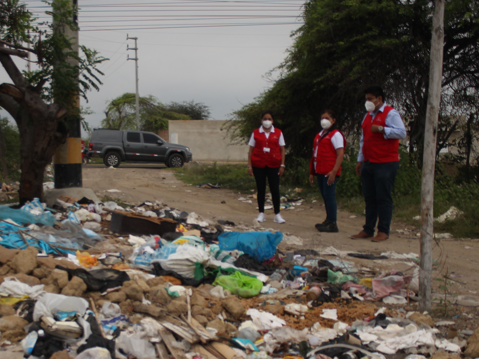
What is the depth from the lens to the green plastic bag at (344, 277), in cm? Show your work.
Opposite edges: (327, 273), (357, 280)
True span parallel to the image plane ≈ 27.8 cm
Span in the image = √((357 − 327)² + (280 − 273)²) = 31 px
Focal length ≈ 520 px
Distance = focal length × true span / span in the image = 520 × 27.8 / 31 = 466.3 cm
